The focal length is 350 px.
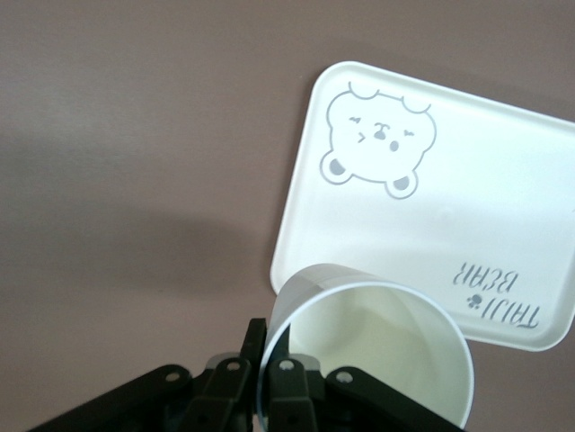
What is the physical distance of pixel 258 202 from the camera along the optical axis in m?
0.32

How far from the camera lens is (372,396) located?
0.10 meters

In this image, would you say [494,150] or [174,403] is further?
[494,150]

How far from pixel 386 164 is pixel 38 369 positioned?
37.3 cm

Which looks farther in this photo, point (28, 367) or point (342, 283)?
point (28, 367)

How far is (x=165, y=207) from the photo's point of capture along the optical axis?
0.31 metres

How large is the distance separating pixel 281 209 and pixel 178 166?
0.323 ft

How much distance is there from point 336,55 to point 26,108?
0.870 ft

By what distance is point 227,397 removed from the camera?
0.312 ft

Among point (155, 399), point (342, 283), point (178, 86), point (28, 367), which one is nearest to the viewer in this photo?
point (155, 399)

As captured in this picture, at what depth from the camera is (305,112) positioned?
307 mm

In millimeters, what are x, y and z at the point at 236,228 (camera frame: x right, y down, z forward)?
(-49, 7, 317)

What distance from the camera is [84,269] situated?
311 mm

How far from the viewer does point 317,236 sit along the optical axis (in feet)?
1.05

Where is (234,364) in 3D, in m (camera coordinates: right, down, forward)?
(-0.019, 0.049, 0.118)

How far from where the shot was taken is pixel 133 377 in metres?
0.33

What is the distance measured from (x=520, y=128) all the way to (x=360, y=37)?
17.2cm

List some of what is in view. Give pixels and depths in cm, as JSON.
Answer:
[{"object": "bear-printed tray", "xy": [466, 190], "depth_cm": 32.8}]
